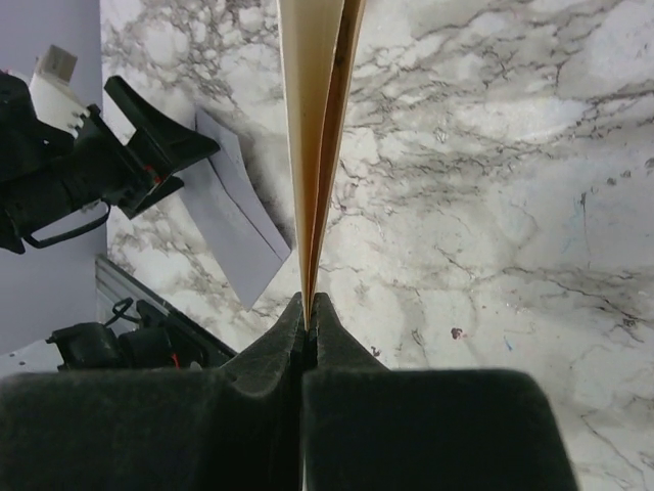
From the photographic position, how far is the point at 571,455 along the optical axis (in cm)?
25.1

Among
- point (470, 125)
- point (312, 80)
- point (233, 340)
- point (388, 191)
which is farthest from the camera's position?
point (233, 340)

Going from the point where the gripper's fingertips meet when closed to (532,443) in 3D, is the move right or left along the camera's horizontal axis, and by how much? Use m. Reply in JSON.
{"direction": "right", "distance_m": 0.022}

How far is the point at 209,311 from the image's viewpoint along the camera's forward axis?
0.52 meters

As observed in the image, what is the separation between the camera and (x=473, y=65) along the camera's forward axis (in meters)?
0.26

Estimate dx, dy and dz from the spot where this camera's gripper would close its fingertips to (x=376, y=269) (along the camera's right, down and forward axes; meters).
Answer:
(0.044, -0.002, 0.184)

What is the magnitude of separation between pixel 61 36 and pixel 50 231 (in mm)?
323

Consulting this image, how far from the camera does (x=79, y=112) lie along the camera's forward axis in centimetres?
38.5

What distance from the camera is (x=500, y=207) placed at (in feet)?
0.85

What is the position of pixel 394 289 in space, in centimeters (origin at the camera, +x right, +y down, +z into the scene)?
(5.2, 3.3, 32.3)

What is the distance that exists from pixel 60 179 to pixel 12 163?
45 mm

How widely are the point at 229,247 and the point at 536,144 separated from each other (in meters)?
0.34

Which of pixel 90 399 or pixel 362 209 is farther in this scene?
pixel 362 209

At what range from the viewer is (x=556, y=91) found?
23.0 centimetres

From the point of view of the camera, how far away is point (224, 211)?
46.5cm

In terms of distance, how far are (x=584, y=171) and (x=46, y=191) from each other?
401 mm

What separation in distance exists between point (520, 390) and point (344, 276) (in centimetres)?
32.3

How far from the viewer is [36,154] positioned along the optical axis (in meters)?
0.31

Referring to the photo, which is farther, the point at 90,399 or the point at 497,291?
the point at 497,291

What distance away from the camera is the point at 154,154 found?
15.28 inches

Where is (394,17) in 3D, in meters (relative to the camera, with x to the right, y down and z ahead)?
(0.048, -0.169, 0.292)

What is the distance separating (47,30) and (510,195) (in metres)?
0.73

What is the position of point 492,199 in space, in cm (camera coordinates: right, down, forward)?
(10.7, -3.2, 26.3)

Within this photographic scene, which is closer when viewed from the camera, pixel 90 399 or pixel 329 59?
pixel 90 399

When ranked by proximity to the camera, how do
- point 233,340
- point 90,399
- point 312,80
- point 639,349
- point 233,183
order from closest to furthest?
point 90,399
point 312,80
point 639,349
point 233,183
point 233,340

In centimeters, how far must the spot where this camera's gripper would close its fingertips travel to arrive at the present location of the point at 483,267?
16.6

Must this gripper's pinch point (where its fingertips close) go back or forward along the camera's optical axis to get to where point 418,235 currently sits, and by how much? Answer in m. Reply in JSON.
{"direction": "forward", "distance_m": 0.154}
